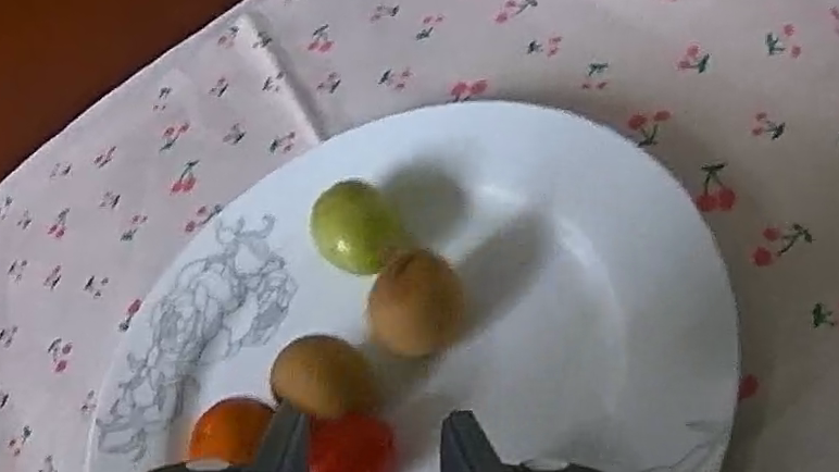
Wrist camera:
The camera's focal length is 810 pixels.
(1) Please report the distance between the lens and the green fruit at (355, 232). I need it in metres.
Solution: About 0.249 metres.
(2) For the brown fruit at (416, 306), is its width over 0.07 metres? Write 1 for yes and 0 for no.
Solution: 0
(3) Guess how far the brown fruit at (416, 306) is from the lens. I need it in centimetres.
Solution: Estimated at 22.6 centimetres.
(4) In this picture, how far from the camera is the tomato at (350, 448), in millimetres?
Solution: The camera is 209 millimetres from the tomato at (350, 448).
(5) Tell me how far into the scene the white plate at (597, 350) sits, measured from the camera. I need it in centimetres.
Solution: Its depth is about 20.9 centimetres.
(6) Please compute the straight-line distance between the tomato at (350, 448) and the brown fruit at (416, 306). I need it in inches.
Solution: The distance is about 1.7 inches.
